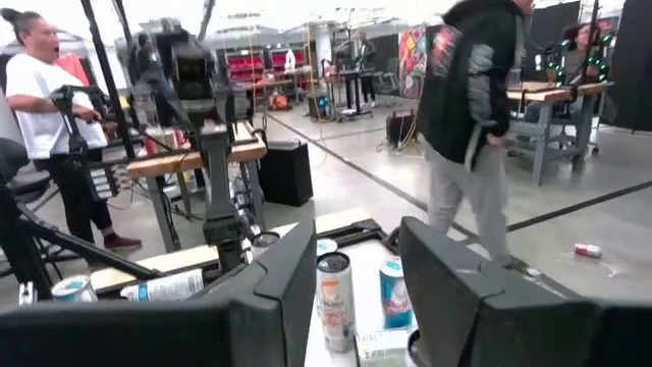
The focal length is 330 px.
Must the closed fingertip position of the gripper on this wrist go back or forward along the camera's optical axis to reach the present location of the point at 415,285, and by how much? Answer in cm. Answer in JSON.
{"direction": "back", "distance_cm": 1.9}

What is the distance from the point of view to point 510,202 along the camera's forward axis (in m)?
2.746

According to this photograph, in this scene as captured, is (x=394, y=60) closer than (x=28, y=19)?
No

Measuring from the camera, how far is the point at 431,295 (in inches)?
3.18

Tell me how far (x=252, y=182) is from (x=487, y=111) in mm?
1326

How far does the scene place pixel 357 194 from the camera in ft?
10.406

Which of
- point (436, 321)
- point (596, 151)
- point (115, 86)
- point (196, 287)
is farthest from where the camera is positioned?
point (596, 151)

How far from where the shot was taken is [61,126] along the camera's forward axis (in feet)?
6.355

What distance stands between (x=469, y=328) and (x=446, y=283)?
0.034 feet

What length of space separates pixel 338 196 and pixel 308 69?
10.713 feet

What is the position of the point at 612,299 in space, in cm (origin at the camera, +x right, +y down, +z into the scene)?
(146.3, 59.8, 165.0)

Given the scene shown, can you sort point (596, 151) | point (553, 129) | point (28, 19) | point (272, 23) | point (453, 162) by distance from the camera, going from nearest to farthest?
point (453, 162) < point (28, 19) < point (553, 129) < point (596, 151) < point (272, 23)

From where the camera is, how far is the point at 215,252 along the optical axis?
0.827 m

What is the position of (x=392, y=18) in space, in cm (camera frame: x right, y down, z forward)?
(111.7, -265.4, 534.5)

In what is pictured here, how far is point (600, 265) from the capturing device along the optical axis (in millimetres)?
1896

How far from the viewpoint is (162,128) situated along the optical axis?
495mm

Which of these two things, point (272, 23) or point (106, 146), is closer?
point (106, 146)

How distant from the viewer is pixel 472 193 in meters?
1.539

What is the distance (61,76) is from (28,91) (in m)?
0.211

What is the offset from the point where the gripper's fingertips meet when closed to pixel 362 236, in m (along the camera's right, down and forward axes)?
(0.086, 0.121, 0.734)

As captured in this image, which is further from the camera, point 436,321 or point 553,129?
point 553,129

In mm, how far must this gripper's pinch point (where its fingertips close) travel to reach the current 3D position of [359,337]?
432

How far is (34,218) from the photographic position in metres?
0.592

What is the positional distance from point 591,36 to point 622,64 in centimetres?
124.6

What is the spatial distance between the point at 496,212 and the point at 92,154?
224.5 cm

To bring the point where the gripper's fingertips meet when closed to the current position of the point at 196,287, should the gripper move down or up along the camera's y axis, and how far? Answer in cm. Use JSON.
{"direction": "down", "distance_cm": 20.0}

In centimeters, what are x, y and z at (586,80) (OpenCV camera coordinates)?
(241.3, -93.1, 299.3)
